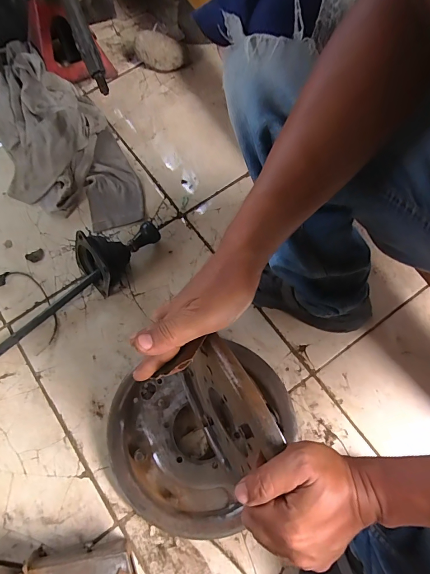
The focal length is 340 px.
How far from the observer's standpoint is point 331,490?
24.4 centimetres

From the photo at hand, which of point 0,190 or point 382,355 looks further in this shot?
point 0,190

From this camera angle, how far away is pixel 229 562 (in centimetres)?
49.7

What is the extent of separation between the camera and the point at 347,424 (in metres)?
0.57

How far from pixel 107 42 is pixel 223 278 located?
2.816 feet

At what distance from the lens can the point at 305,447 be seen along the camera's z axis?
0.849 ft

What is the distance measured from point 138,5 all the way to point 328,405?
0.99m

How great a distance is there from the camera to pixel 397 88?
0.27 meters

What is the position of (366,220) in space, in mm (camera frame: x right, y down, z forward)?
(171, -73, 410)

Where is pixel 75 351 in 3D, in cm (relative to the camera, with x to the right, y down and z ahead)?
(-25.1, 11.7, 59.3)

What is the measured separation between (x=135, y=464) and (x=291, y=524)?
346mm

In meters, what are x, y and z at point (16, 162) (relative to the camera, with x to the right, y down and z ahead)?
(-0.419, -0.257, 0.718)

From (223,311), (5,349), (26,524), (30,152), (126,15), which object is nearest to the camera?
(223,311)

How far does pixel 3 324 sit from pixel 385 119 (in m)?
0.65

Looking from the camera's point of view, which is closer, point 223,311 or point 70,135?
point 223,311

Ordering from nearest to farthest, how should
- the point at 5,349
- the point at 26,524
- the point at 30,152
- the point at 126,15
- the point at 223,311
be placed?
the point at 223,311 → the point at 26,524 → the point at 5,349 → the point at 30,152 → the point at 126,15

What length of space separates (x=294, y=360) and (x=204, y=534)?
308 mm

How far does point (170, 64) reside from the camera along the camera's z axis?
80.0 cm

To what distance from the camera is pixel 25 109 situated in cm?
74.7

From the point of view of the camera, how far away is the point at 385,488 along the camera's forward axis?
249 mm

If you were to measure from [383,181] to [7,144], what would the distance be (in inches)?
29.61

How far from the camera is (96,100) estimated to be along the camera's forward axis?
2.629 feet

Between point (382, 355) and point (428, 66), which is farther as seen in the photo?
point (382, 355)
